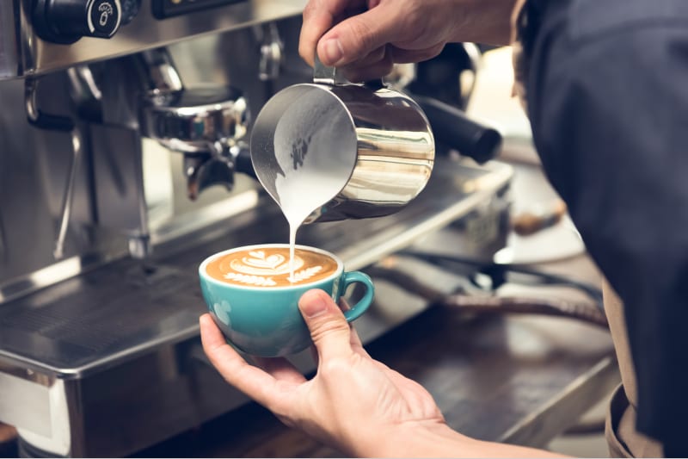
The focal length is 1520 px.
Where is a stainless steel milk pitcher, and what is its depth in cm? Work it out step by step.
Position in the image: (344, 145)
Opposite edges: (253, 128), (432, 163)
Span in the image = √((432 - 253)² + (163 - 128)²) = 182 px
Real span ≈ 12.2 cm
Depth = focal length · real span / span in the image = 1520 · 12.2 / 182 = 101.9 cm
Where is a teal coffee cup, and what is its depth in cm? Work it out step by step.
Position in the image: (273, 294)
Opposite edges: (205, 300), (372, 285)
Span in the image = √((372 - 205)² + (300 - 285)²) = 168 px
Real span ≈ 10.9 cm
Depth = focal length · real span / span in the image = 1520 · 10.9 / 168 = 98.6 cm
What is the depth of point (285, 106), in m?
1.019
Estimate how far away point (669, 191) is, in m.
0.768
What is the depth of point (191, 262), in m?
1.276
